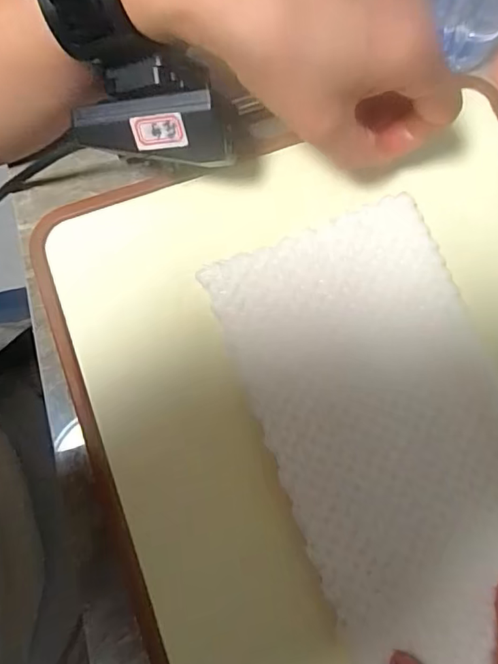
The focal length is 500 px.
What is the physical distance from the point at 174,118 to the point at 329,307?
11.1cm

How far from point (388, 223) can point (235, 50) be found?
4.35 inches

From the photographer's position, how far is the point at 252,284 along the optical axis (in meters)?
0.25

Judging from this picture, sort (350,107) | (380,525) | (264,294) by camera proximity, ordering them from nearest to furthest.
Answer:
(350,107) < (380,525) < (264,294)

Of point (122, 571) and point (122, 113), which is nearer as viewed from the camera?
point (122, 113)

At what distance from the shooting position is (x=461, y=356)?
0.757ft

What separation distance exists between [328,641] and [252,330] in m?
0.14

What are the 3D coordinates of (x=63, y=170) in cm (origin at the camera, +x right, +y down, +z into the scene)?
(-10.1, -9.1, 29.1)

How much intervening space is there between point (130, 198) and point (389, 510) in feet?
0.66

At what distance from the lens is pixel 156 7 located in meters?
0.18

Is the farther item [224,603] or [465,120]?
[465,120]

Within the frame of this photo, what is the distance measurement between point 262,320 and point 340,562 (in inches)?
4.61

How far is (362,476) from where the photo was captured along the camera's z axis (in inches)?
8.92

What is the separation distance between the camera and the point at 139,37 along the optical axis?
199 mm

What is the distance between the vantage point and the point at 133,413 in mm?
246

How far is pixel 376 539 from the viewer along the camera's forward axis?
0.22 meters

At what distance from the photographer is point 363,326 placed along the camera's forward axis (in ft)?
0.78

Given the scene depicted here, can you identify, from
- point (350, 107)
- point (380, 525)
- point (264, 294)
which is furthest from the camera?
point (264, 294)

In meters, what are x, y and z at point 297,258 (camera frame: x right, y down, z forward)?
(0.026, -0.037, 0.249)

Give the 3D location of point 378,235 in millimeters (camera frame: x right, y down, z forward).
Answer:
(67, -49, 246)

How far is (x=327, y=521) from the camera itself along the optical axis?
227 millimetres

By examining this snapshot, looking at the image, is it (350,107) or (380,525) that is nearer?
(350,107)
